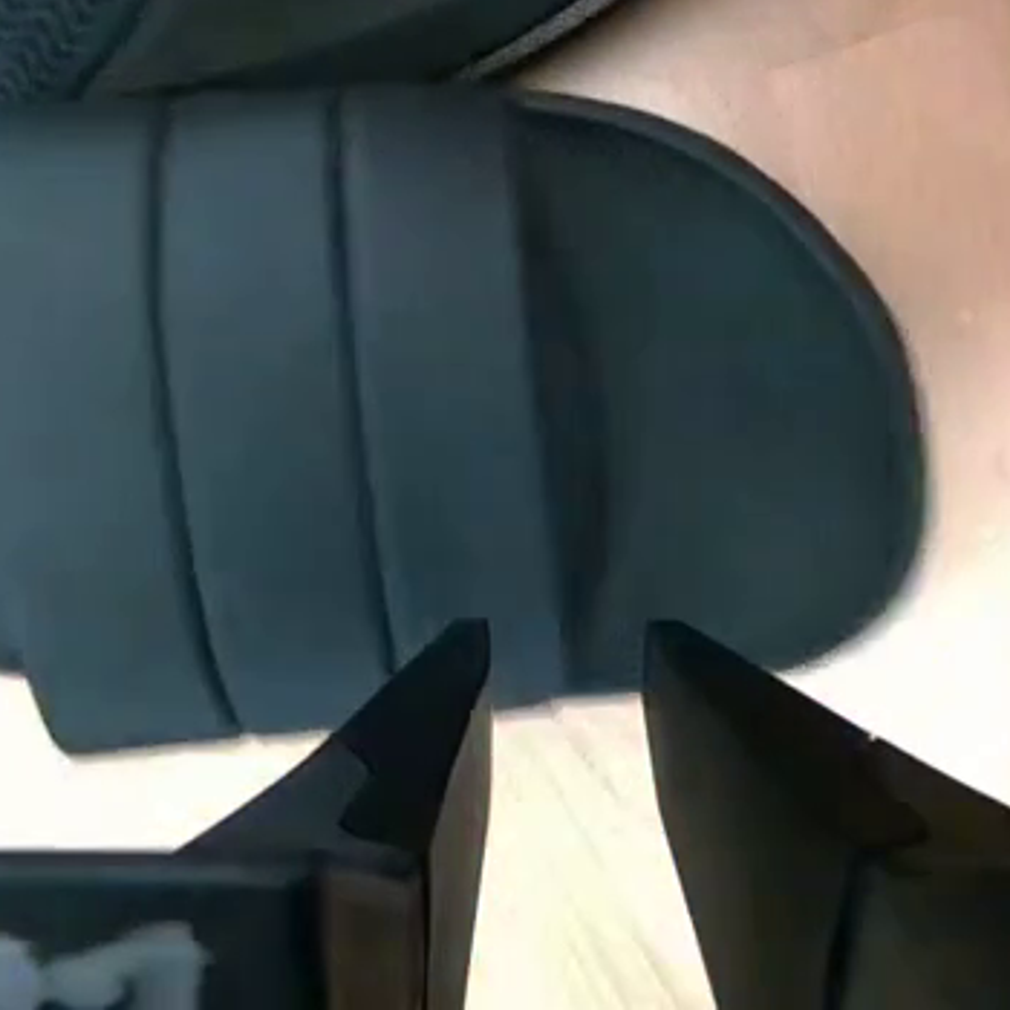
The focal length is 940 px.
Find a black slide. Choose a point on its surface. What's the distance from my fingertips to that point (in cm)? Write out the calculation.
Where the fingertips would meet: pixel (565, 653), depth ~ 10.9 cm
Black slide: pixel (281, 376), depth ~ 11.9 cm
Forward = object depth - fingertip depth = 11.9 - 10.9 = 1.0 cm
Right of the fingertips ~ -3.5 cm
Down from the fingertips ~ -3.3 cm
Total distance = sqrt(forward**2 + right**2 + down**2) = sqrt(1.0**2 + (-3.5)**2 + (-3.3)**2) = 4.9 cm
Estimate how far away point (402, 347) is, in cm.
11.8
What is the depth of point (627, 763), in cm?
18.3
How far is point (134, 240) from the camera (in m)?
0.119
